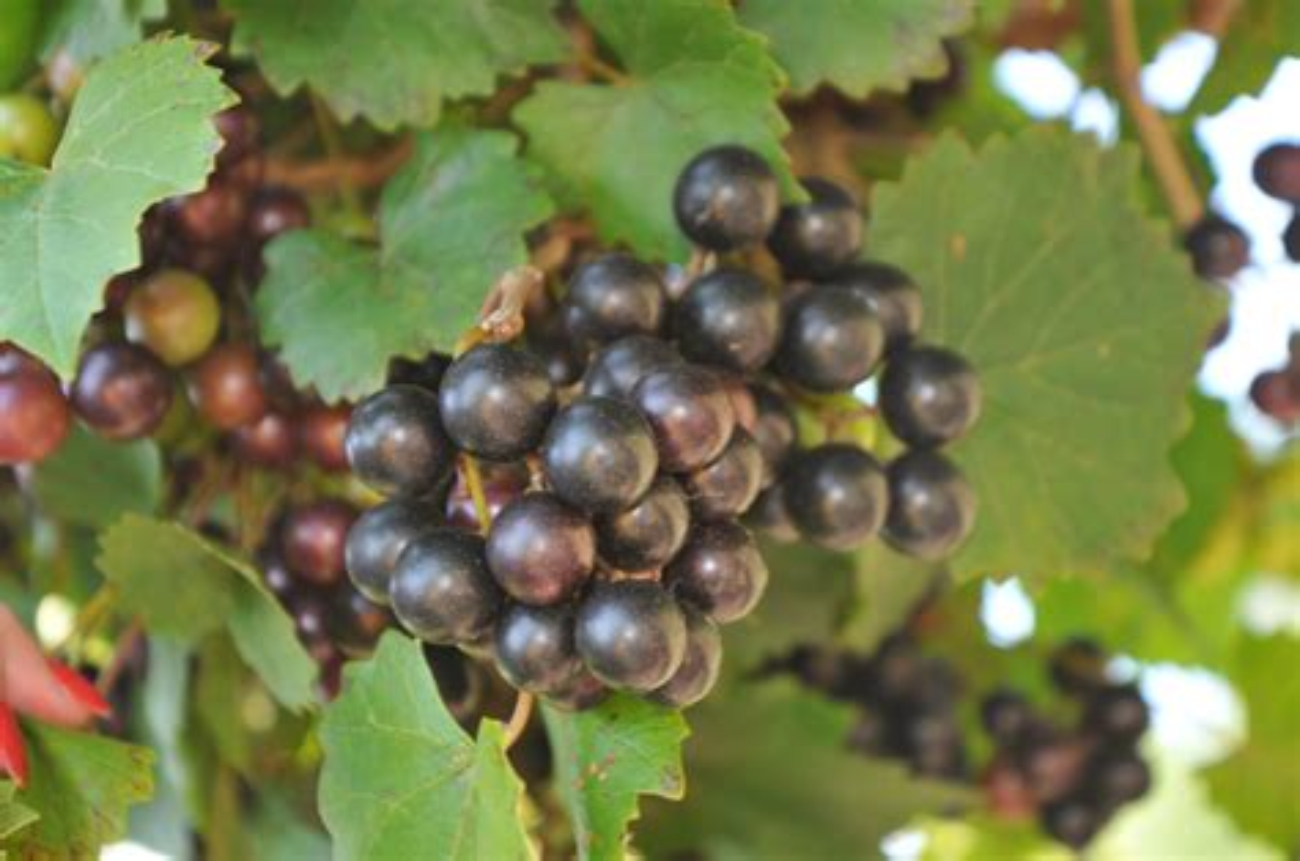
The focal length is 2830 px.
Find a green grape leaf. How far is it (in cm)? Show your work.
Location: (1054, 344)
Opposite edges: (1005, 141), (1103, 568)
Span in the image = √((1103 − 1005)² + (568 − 141)²) = 438 px
True span ≈ 10.0 cm
Distance from the camera = focal length × true span / span in the image = 2830 × 10.0 / 438 = 64.6 cm
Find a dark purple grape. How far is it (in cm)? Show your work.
Location: (497, 401)
Opposite edges: (495, 459), (497, 344)
Span in the image = √((497 − 495)² + (459 − 344)²) = 115 px
True span ≈ 2.1 cm
Distance from the camera = focal length × true span / span in the image = 2830 × 2.1 / 115 = 51.7 cm
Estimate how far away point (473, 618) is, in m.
0.510
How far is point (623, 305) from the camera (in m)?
0.547
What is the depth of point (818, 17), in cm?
58.3
